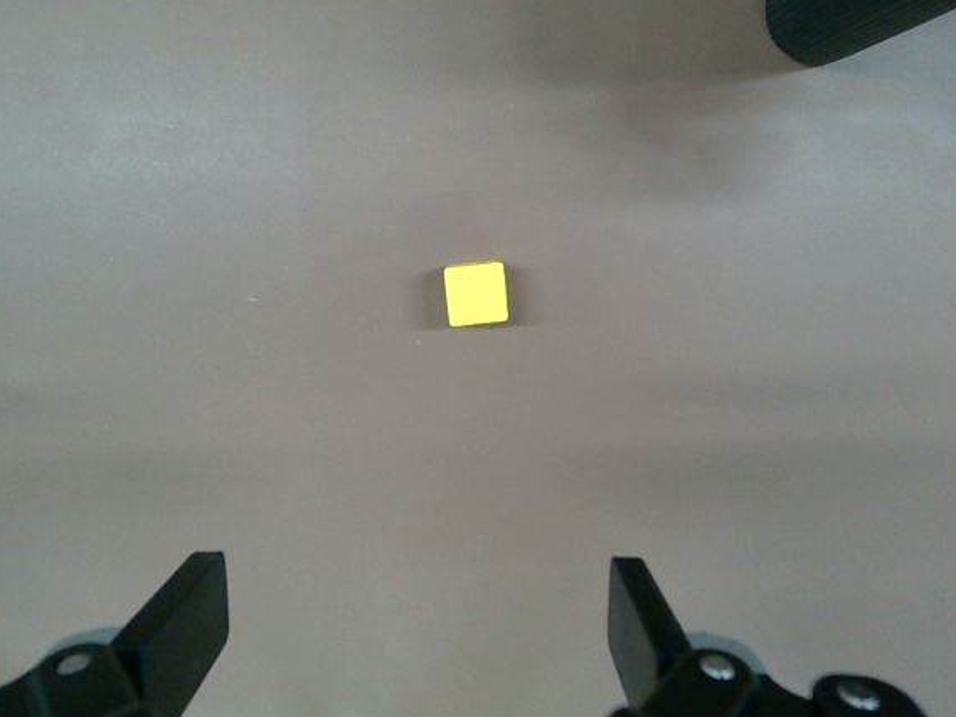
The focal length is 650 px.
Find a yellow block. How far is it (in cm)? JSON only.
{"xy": [475, 286], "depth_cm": 54.0}
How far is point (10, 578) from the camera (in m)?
0.638
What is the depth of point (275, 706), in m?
0.665
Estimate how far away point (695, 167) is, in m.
0.572
